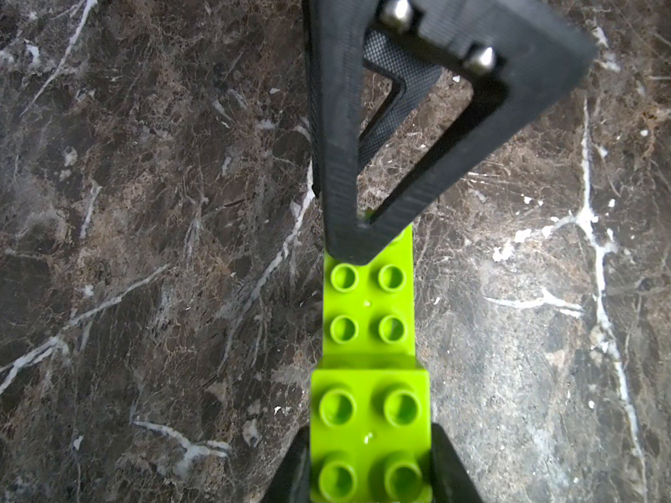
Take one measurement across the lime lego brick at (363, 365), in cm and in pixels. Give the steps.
True size ≈ 2.8 cm
Endpoints: (317, 366), (418, 365)
Size in the image = √((418 - 317)² + (366 - 365)²) = 101 px
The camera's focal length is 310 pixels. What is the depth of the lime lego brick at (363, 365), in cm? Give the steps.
Depth = focal length · true size / size in the image = 310 · 2.8 / 101 = 8.6 cm
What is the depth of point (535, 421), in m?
0.21
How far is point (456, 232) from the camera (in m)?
0.24
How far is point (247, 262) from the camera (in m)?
0.24
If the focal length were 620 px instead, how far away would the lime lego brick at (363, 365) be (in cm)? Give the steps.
Depth = focal length · true size / size in the image = 620 · 2.8 / 101 = 17.2 cm
